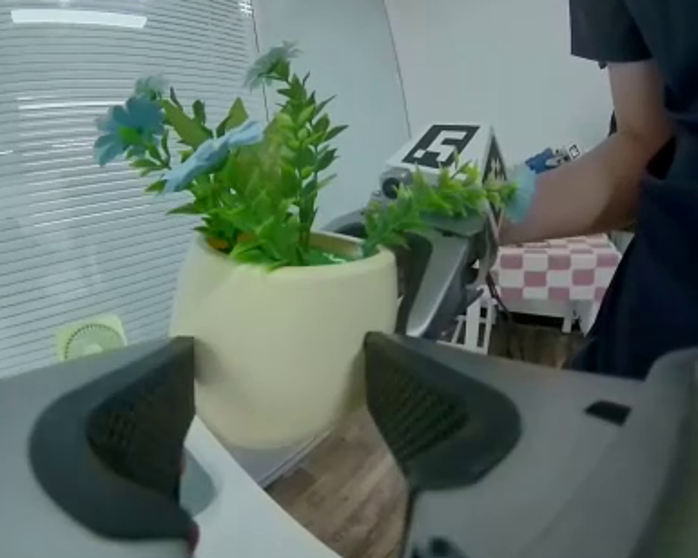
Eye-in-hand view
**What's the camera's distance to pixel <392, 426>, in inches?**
3.5 inches

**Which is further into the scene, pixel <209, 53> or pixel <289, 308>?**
pixel <209, 53>

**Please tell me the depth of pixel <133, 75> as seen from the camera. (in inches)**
13.2 inches

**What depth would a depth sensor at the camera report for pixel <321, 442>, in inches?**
41.0 inches

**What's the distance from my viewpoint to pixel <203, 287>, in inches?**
3.1 inches

